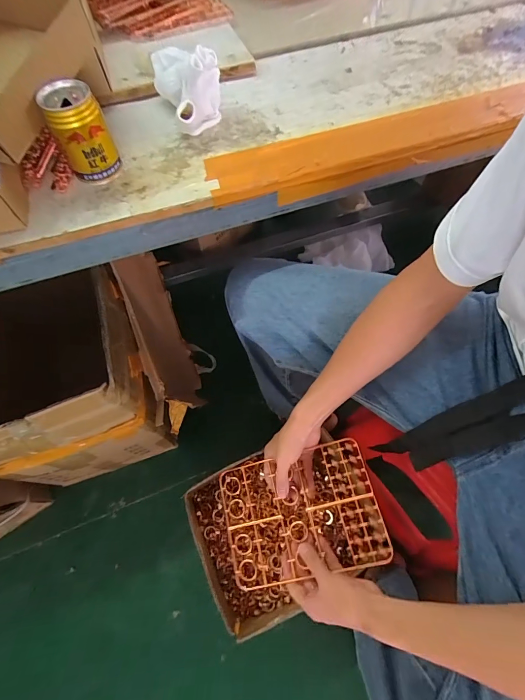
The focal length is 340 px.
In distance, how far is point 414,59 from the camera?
553 mm

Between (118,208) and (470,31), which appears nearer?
(118,208)

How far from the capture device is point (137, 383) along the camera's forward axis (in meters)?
0.675

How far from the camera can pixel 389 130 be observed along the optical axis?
19.08 inches

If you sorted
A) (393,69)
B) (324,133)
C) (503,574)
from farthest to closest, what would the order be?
(393,69) → (324,133) → (503,574)

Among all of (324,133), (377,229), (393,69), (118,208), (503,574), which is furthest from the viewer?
(377,229)

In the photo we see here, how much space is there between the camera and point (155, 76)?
0.504 m

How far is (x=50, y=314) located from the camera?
691mm

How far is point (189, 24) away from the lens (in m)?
0.574

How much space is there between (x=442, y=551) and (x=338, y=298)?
20.51 inches

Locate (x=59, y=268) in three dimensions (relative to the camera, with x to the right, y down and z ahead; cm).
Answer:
(-27.5, -11.1, 45.5)

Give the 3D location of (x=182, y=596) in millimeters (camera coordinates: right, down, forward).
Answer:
(-194, 602, 818)

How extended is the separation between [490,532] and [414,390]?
0.170 m

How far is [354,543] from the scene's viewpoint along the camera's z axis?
46.6 cm

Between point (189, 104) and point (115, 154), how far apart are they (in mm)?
117

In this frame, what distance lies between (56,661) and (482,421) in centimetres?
102.3

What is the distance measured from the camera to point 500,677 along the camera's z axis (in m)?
0.297

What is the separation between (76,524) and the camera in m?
0.876

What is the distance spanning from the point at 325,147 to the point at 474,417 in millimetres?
402

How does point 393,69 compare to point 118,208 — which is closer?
point 118,208

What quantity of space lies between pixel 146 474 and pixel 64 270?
2.141 feet

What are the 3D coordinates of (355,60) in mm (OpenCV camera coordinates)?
(153, -477, 553)

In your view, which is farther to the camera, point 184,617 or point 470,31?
point 184,617
